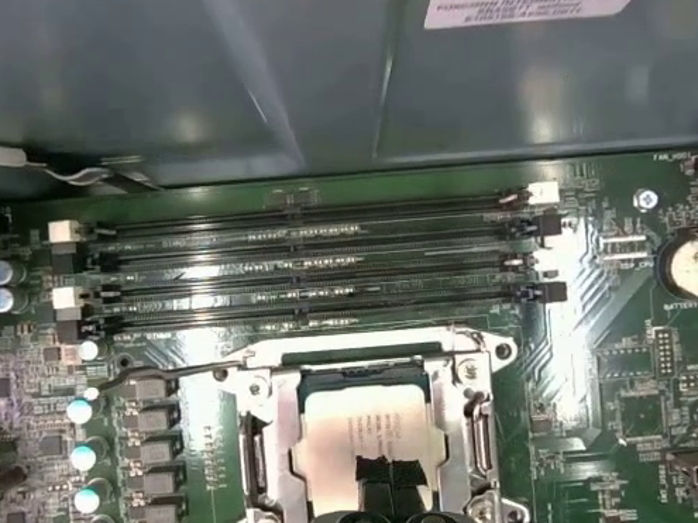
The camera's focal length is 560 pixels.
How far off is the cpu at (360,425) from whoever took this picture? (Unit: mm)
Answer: 179mm
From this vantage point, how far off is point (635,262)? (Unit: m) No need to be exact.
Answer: 0.19m
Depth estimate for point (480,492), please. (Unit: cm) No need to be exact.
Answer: 18cm
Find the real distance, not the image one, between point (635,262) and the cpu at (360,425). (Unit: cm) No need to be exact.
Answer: 11cm
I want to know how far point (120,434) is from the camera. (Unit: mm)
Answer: 188mm
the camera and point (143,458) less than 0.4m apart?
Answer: yes
